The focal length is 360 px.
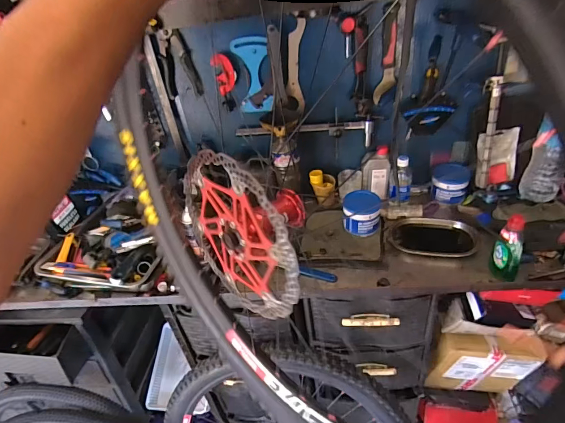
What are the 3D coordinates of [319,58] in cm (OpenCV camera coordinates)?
(9.7, -39.8, 93.9)

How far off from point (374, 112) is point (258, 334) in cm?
67.7

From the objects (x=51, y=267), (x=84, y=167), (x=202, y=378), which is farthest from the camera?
(x=84, y=167)

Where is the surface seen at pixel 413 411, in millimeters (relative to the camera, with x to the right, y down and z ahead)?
(392, 599, 1083)

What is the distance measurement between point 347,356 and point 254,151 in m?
0.65

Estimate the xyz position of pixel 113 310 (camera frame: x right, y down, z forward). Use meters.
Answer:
(-0.542, 0.319, 1.160)

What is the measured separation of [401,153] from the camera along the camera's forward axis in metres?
1.08

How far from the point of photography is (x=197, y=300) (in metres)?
0.68

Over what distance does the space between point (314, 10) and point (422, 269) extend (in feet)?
2.05

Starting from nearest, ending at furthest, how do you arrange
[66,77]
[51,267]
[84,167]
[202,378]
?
1. [66,77]
2. [51,267]
3. [202,378]
4. [84,167]

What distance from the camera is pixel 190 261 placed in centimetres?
66.4

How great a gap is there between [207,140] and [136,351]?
802 millimetres

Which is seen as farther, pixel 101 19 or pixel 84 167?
pixel 84 167

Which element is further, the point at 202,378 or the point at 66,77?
the point at 202,378

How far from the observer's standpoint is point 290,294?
0.35 metres

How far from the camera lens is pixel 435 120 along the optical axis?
972mm

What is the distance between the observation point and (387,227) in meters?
1.01

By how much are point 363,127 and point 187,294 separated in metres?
0.67

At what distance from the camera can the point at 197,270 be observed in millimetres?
661

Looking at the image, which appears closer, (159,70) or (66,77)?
(66,77)

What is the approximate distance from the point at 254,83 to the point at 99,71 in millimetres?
830

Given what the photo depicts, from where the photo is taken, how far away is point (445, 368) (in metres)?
1.08

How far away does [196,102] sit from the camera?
103.7 centimetres
